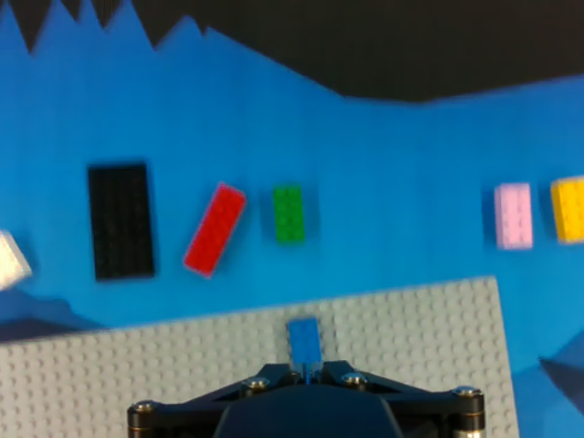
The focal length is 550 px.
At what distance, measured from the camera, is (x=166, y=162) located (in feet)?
1.035

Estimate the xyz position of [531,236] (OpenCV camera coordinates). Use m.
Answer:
(0.132, 0.010, 0.300)

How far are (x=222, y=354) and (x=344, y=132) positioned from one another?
0.144 m

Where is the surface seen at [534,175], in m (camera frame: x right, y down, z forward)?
(0.139, -0.025, 0.312)

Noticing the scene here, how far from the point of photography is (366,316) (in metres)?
0.306

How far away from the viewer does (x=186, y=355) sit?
12.07 inches

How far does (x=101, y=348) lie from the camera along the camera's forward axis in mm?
309

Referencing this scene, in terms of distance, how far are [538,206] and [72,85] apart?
27.4 centimetres

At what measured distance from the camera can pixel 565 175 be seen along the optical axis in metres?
0.311

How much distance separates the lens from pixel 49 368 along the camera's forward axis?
12.19 inches

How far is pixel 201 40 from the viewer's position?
0.320m

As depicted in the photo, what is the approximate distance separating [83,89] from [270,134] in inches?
4.30

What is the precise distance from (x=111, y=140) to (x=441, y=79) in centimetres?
19.2

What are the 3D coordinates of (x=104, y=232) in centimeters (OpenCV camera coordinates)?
(-10.4, 0.8, 31.0)

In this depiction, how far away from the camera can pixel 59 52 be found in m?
0.320

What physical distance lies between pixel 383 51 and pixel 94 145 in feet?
0.570

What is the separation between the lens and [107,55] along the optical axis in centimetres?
32.0

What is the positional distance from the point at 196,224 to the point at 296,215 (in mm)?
57
